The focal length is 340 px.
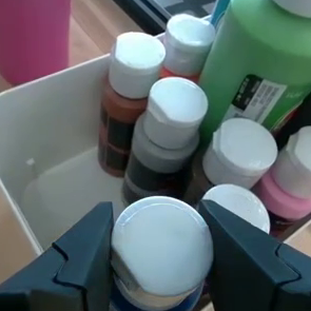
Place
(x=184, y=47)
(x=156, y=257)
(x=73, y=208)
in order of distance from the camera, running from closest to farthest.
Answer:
(x=156, y=257), (x=184, y=47), (x=73, y=208)

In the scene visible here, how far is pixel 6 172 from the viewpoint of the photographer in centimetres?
19.1

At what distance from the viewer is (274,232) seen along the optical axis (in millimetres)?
188

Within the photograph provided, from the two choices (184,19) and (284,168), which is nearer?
(284,168)

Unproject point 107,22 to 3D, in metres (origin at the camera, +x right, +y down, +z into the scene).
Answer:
(-0.047, -0.132, 0.340)

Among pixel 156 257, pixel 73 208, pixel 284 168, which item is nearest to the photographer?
pixel 156 257

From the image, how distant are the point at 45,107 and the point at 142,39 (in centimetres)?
6.6

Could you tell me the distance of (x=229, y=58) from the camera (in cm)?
14.7

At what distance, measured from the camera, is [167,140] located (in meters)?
0.160

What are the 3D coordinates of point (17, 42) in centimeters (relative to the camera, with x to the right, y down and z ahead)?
(-9.8, -8.0, 23.9)

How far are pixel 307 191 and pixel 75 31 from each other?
0.846 feet

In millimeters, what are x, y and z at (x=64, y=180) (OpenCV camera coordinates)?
(-63, 17, 234)

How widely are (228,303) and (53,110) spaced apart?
0.148 meters

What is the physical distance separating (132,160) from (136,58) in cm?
5.3

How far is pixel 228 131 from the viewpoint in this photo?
0.150 m

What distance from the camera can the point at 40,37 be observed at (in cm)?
24.0

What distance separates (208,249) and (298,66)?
83 millimetres

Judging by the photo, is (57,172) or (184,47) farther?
(57,172)

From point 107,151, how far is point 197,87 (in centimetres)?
8.2

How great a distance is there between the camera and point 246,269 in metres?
0.077

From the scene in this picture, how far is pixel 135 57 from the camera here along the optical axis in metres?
0.166

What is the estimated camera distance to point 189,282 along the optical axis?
0.276 feet

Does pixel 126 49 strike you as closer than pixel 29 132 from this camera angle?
Yes
